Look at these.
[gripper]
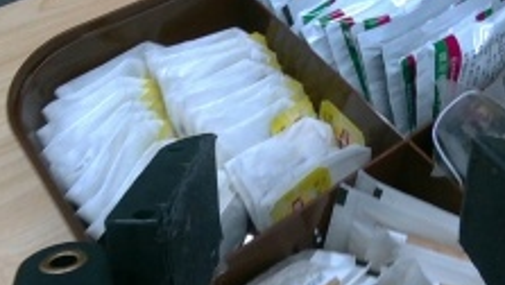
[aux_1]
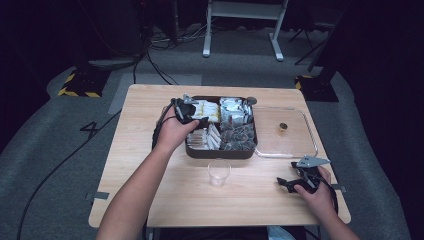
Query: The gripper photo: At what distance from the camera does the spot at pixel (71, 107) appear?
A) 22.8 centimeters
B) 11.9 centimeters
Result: A
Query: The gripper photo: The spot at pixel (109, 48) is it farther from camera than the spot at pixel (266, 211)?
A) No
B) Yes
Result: B
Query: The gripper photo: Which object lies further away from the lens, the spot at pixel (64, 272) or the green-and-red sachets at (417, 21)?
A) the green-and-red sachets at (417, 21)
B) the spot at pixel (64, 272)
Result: A
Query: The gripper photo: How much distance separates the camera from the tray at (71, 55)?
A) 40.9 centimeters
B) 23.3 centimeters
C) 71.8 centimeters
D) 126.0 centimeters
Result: B
